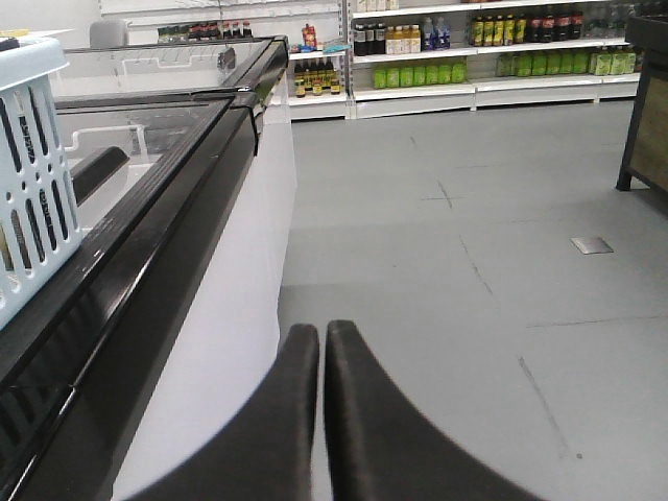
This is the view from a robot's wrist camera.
> The light blue slotted basket near (32, 177), relative to the gripper: left side or right side? Tell me briefly.
Hmm, left.
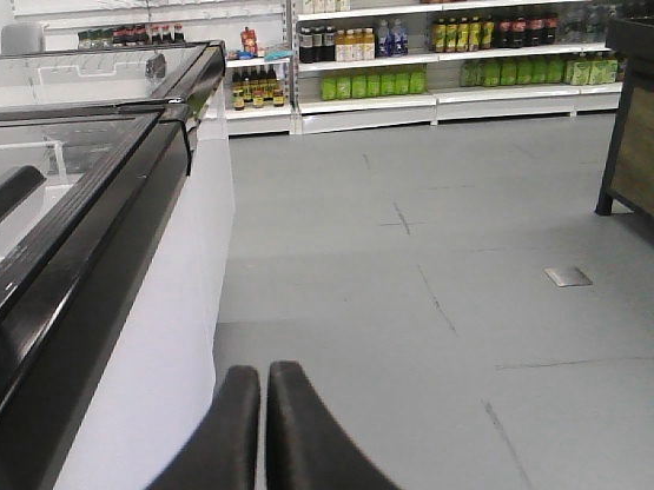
> The freezer near (78, 236), relative to the gripper: left side or right side? Tell me briefly.
Hmm, left.
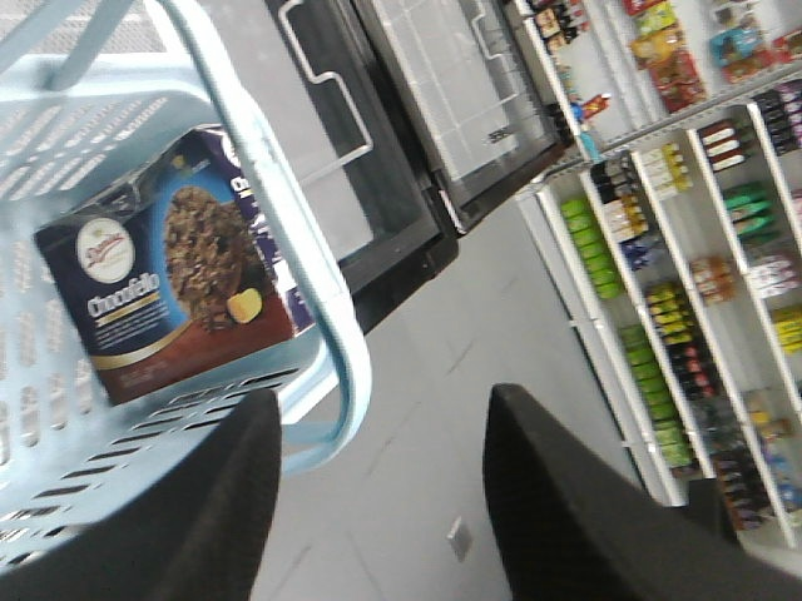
> The cookies near (176, 274), relative to the gripper: left side or right side? Tell me briefly.
Hmm, left.
